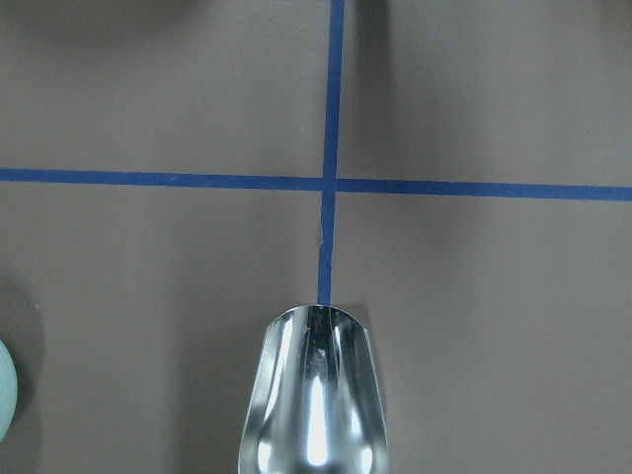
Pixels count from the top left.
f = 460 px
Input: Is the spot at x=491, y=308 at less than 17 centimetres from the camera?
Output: No
